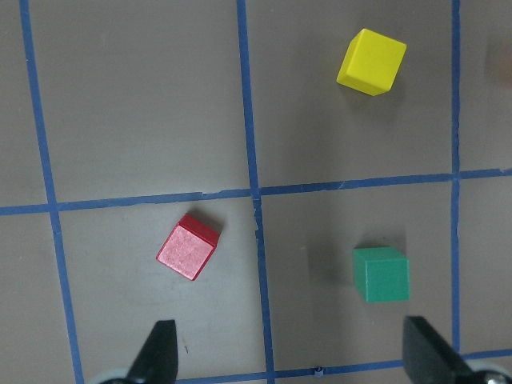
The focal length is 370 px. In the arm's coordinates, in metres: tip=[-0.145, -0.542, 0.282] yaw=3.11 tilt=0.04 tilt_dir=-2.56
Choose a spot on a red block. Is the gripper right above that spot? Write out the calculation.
Red block: at (186, 252)
Where the gripper would land: (261, 220)
Error right in the picture: about -0.084 m
Error up in the picture: about -0.025 m
Picture right, in the arm's axes = (cos(yaw), sin(yaw)) = (cos(3.11), sin(3.11)) = (-1.000, 0.032)
Picture up, in the arm's axes = (-sin(yaw), cos(yaw)) = (-0.032, -1.000)
Move = error right * picture right + error up * picture up = -0.084 * (-1.000, 0.032) + (-0.025) * (-0.032, -1.000) = (0.085, 0.022) m
New position = tip + move = (-0.145, -0.542) + (0.085, 0.022) = (-0.060, -0.520) m
Distance to move = sqrt(0.085^2 + 0.022^2) = 0.088 m
Lined up (within 0.02 m)? 0.088 >= 0.02, so no
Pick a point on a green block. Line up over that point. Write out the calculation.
Green block: at (381, 268)
Where the gripper would land: (261, 220)
Error right in the picture: about 0.127 m
Error up in the picture: about -0.049 m
Picture right, in the arm's axes = (cos(yaw), sin(yaw)) = (cos(3.11), sin(3.11)) = (-1.000, 0.032)
Picture up, in the arm's axes = (-sin(yaw), cos(yaw)) = (-0.032, -1.000)
Move = error right * picture right + error up * picture up = 0.127 * (-1.000, 0.032) + (-0.049) * (-0.032, -1.000) = (-0.125, 0.053) m
New position = tip + move = (-0.145, -0.542) + (-0.125, 0.053) = (-0.270, -0.489) m
Distance to move = sqrt((-0.125)^2 + 0.053^2) = 0.136 m
Lined up to begin with (within 0.02 m)? 0.136 >= 0.02, so no
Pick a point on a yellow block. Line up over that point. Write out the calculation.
Yellow block: at (374, 56)
Where the gripper would land: (261, 220)
Error right in the picture: about 0.116 m
Error up in the picture: about 0.174 m
Picture right, in the arm's axes = (cos(yaw), sin(yaw)) = (cos(3.11), sin(3.11)) = (-1.000, 0.032)
Picture up, in the arm's axes = (-sin(yaw), cos(yaw)) = (-0.032, -1.000)
Move = error right * picture right + error up * picture up = 0.116 * (-1.000, 0.032) + 0.174 * (-0.032, -1.000) = (-0.122, -0.170) m
New position = tip + move = (-0.145, -0.542) + (-0.122, -0.170) = (-0.267, -0.712) m
Distance to move = sqrt((-0.122)^2 + (-0.170)^2) = 0.209 m
Lined up to begin with (within 0.02 m)? 0.209 >= 0.02, so no
